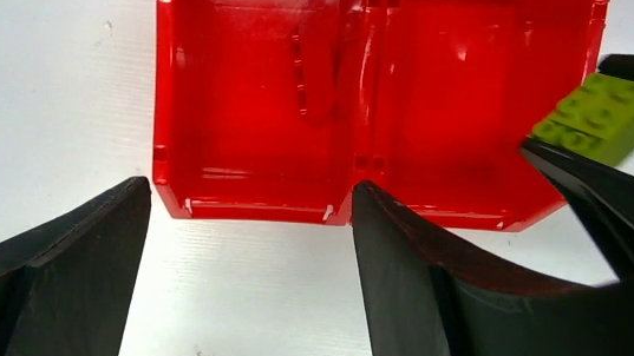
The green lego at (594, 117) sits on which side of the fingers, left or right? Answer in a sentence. From the hand's current position, the green lego at (594, 117) is to the right.
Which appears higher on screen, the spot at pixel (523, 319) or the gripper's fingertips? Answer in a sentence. In the photo, the gripper's fingertips appear higher than the spot at pixel (523, 319).
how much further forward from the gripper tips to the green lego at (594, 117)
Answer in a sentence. The forward offset of the green lego at (594, 117) from the gripper's fingertips along the gripper's axis is 2.1 in.
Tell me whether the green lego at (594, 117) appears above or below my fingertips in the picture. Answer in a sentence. In the picture, the green lego at (594, 117) is above the fingertips.
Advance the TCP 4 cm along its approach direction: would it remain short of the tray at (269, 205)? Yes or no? Yes
